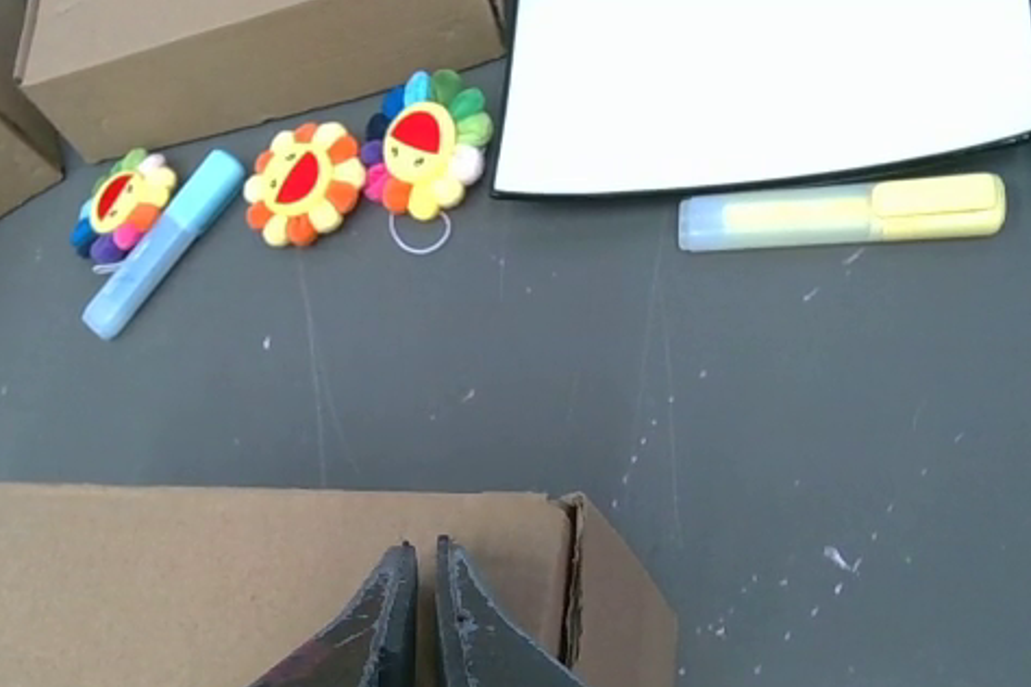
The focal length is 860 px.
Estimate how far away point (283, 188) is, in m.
0.424
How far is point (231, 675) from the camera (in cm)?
16.0
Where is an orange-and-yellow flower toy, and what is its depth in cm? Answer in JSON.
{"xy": [305, 185], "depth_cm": 41.9}
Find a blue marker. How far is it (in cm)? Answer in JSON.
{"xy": [218, 179], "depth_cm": 44.5}
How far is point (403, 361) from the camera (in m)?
0.390
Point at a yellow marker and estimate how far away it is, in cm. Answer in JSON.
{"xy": [938, 207], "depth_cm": 31.4}
